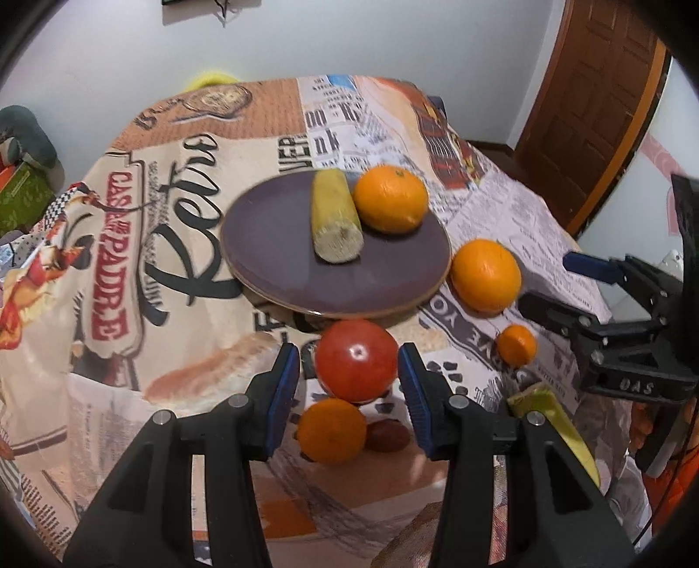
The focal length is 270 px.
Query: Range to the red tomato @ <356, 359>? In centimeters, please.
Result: Around 13.2 cm.
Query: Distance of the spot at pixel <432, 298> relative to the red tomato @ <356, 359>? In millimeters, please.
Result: Around 96 mm.
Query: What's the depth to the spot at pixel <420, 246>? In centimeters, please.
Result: Around 23.0 cm.
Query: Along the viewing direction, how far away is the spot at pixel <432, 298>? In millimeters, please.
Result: Around 202 mm.
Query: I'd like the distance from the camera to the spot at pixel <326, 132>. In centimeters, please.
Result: Around 34.5 cm.
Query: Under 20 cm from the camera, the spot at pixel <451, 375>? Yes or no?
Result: Yes.
